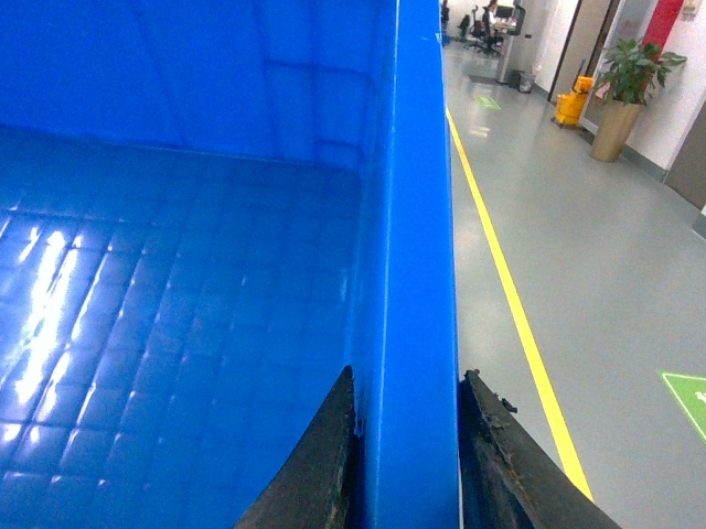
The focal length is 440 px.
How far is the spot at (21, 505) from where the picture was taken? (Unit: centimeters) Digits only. 18.4
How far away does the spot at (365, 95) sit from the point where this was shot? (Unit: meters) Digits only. 0.240
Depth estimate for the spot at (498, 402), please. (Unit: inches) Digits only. 3.2
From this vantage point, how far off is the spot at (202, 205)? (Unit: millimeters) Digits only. 284
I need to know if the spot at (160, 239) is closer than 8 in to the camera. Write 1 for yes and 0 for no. 0
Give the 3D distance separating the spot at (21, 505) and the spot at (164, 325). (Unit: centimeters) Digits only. 9.6
